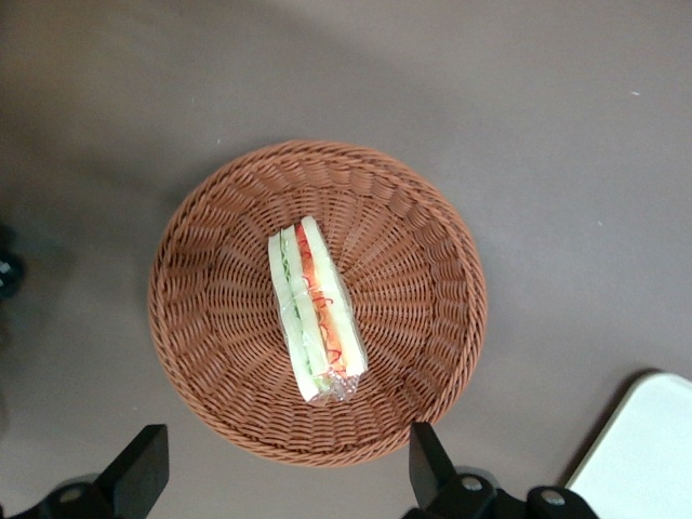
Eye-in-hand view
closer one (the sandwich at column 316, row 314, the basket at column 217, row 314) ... the sandwich
